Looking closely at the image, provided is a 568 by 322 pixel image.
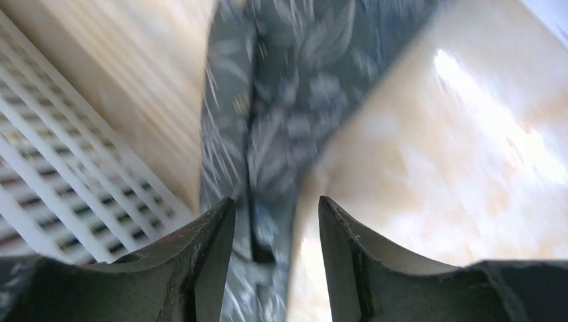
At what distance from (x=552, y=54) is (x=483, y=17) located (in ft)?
0.092

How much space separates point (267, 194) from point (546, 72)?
0.125 meters

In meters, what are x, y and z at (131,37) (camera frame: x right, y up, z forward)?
(-0.086, 0.071, 0.162)

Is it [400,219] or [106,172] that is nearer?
[400,219]

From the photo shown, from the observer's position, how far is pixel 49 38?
0.596ft

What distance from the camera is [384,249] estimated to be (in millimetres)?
82

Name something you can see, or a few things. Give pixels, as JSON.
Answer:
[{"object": "tie", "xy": [295, 100]}]

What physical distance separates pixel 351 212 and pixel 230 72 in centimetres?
9.3

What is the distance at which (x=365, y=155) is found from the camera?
0.141m

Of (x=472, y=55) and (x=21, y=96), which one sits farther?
(x=21, y=96)

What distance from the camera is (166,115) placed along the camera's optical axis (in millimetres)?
172

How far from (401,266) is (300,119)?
84 millimetres

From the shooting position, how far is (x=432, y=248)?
5.71 inches

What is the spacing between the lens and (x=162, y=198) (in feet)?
0.592

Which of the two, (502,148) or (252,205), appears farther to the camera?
(252,205)

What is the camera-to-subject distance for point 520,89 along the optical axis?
0.112 m

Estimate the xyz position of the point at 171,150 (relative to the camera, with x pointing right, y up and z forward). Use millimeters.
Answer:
(-70, 8, 179)

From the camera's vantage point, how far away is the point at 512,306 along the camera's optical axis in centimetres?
3.1
